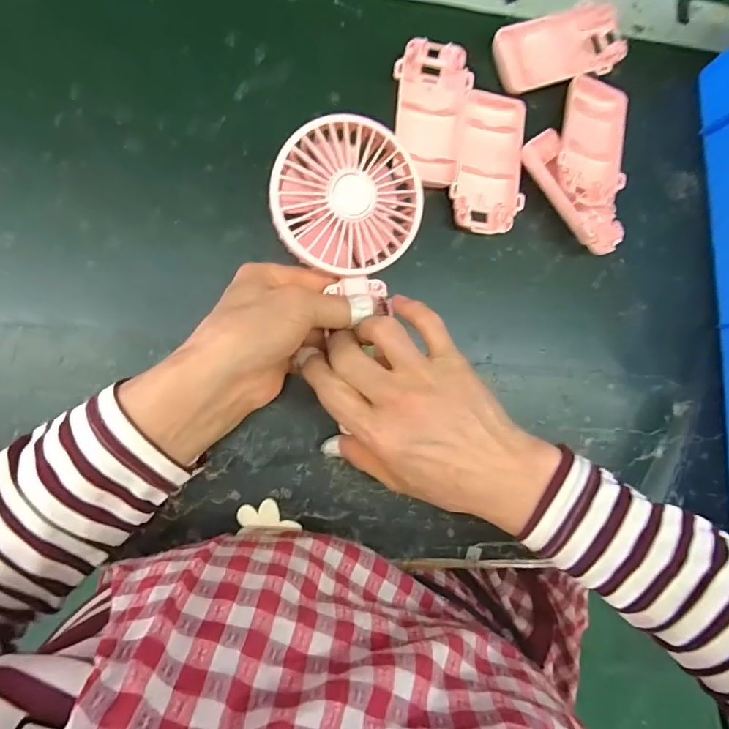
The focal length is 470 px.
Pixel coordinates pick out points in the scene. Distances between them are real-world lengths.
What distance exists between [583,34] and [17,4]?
1.250 feet

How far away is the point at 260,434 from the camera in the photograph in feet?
1.018

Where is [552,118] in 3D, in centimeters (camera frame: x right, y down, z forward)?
(13.7, -17.9, 33.9)

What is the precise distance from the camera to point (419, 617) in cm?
23.6

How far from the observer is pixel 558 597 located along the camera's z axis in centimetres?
38.0

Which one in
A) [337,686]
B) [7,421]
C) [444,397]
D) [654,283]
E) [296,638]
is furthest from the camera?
[654,283]

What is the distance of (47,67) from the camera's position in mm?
289

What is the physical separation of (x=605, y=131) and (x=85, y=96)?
354mm

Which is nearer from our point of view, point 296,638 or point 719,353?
point 296,638

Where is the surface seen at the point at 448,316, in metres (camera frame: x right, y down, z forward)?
(0.062, -0.036, 0.346)

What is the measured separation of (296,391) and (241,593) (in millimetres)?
139

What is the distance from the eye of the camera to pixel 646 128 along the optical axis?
35.8 cm

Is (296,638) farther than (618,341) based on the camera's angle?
No

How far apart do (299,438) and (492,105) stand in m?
0.269

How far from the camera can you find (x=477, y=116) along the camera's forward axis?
328mm

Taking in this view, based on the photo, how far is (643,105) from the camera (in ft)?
1.173

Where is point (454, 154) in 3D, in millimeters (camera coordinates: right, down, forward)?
(62, -146, 324)

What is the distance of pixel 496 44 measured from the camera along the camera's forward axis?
0.331 m

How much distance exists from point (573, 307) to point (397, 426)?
7.40 inches

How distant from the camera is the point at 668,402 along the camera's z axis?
0.355 meters

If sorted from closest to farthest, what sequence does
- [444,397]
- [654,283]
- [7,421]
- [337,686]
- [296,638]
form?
[337,686] < [296,638] < [444,397] < [7,421] < [654,283]

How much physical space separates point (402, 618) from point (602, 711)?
1351 millimetres
